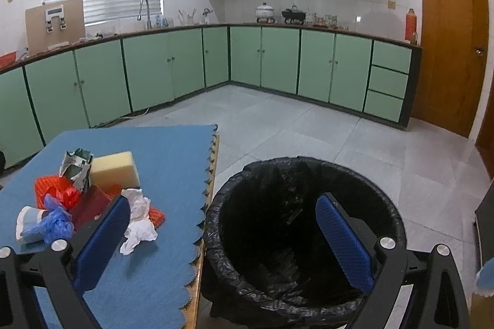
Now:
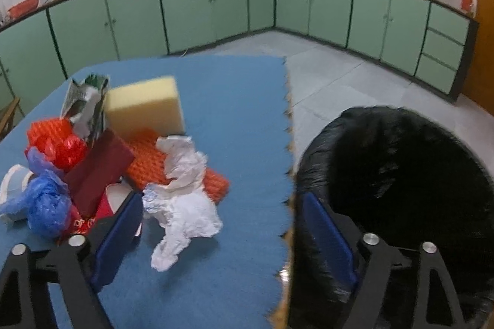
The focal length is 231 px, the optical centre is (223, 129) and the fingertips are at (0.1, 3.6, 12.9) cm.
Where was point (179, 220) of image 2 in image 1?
[134, 232]
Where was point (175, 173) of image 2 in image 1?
[132, 209]
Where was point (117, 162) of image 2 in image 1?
[99, 204]
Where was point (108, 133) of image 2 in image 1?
[93, 187]
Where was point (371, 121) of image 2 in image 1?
[267, 170]
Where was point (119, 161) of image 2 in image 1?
[101, 203]
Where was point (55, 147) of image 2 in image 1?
[62, 194]
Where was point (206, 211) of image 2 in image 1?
[149, 228]
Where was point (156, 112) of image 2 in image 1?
[121, 174]
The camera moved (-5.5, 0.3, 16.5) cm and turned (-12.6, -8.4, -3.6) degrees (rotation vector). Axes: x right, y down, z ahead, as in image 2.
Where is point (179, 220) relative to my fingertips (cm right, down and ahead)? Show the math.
Match in image 1: (134, 232)
Lens distortion: too large to triangulate
Estimated depth ≈ 16.4 cm
Right of the camera ≈ -3.4 cm
Down from the camera ≈ 7.0 cm
Offset = (right, down, depth) - fingertips = (-3.4, 7.0, 16.4) - (0.1, 3.6, 12.9) = (-3.5, 3.4, 3.5) cm
Would the fingertips close on that exact spot? no
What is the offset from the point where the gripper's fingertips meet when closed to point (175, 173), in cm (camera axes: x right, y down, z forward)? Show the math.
Match in image 1: (132, 209)
Lens distortion: too large to triangulate
Estimated depth ≈ 20.9 cm
Right of the camera ≈ -4.5 cm
Down from the camera ≈ 4.1 cm
Offset = (right, down, depth) - fingertips = (-4.5, 4.1, 20.9) - (0.1, 3.6, 12.9) = (-4.6, 0.5, 8.0) cm
Would the fingertips close on that exact spot? no
